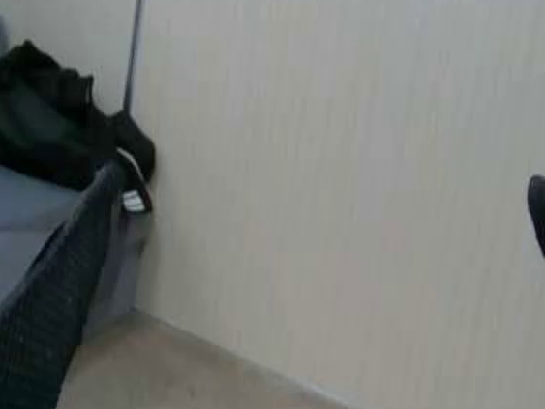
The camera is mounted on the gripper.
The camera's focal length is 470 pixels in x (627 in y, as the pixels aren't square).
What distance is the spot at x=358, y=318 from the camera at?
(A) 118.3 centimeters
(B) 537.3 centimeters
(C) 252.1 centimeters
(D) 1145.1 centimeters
(A)
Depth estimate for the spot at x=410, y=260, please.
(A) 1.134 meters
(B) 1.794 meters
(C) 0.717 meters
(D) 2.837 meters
(A)
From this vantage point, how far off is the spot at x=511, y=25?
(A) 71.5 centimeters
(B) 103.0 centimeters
(B)
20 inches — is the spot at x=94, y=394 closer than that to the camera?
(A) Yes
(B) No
(B)
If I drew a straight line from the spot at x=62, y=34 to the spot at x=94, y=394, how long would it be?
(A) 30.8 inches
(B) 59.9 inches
(A)
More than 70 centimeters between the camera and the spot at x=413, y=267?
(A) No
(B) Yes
(B)
